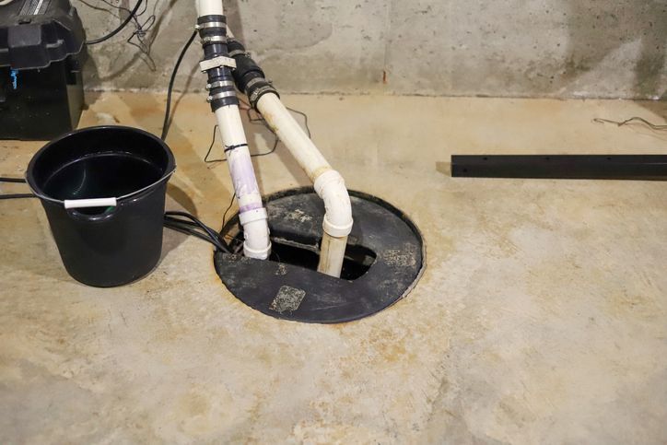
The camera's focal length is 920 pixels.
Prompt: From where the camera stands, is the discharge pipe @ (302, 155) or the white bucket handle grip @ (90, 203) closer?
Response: The white bucket handle grip

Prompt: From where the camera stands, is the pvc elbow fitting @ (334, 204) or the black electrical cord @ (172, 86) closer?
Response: The pvc elbow fitting

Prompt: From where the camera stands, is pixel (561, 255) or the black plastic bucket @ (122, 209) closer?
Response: The black plastic bucket @ (122, 209)

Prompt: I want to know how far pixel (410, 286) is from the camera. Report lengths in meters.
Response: Approx. 1.98 m

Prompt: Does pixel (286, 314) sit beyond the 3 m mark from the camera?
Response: No

